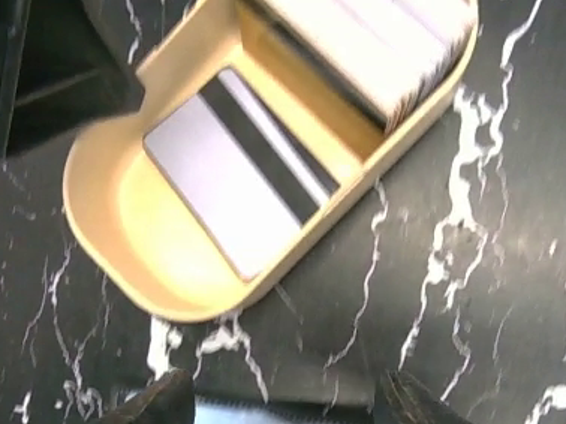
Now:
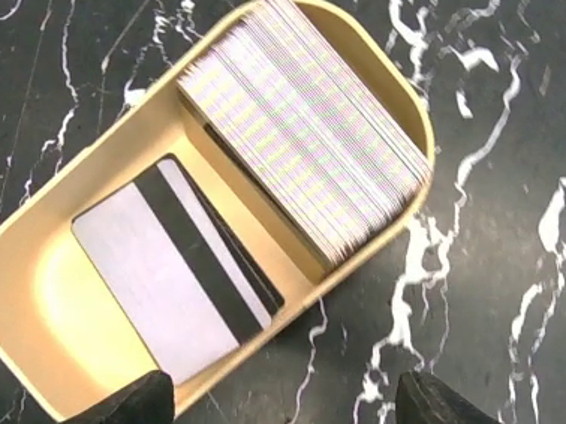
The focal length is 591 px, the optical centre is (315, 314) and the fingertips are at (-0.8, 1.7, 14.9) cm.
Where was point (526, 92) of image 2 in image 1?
out of view
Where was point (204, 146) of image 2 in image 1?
[258, 47]
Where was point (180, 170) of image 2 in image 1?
[238, 77]
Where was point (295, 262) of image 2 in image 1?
[349, 143]
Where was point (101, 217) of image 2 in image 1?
[169, 131]
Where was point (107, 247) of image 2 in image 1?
[176, 158]
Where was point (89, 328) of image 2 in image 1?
[163, 237]
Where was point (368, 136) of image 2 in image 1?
out of view
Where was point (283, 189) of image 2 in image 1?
[335, 53]
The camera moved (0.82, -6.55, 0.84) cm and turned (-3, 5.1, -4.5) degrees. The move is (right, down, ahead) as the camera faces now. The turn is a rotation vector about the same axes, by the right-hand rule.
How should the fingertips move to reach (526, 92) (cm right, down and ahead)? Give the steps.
Match in image 1: out of view, so can't triangulate
Estimated depth ≈ 25.4 cm
Right of the camera = (x - centre x) × depth / focal length = (526 - 315) × 25.4 / 591 = 9.1 cm
Down from the camera = (y - centre y) × depth / focal length = (92 - 314) × 25.4 / 591 = -9.5 cm
Offset = (right, down, depth) - fingertips = (9.1, -9.5, 25.4) - (-0.8, 1.7, 14.9) = (9.9, -11.2, 10.5) cm
Between the fingers? no
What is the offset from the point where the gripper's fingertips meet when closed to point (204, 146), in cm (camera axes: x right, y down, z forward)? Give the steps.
Match in image 1: (258, 47)
Lens distortion: small
With the camera's turn undone = (258, 47) rotated by (3, -5.1, 4.5) degrees = (225, 0)
Shift in y = 0 - 146 = -146 px
Pixels from centre = 0 - 314 = -314 px
Depth = (focal length × move down - pixels from centre × move ahead) / shift = (591 × (-6.55) - (-314) × 0.84) / (-146) = (-3871.05 - (-263.76)) / (-146) = -3607.29 / (-146) = 24.7 cm
Right of the camera = (x - centre x) × depth / focal length = (204 - 315) × 24.7 / 591 = -4.6 cm
Down from the camera = (y - centre y) × depth / focal length = (146 - 314) × 24.7 / 591 = -7.0 cm
Offset = (right, down, depth) - fingertips = (-4.6, -7.0, 24.7) - (-0.8, 1.7, 14.9) = (-3.8, -8.7, 9.8) cm
Between the fingers? no
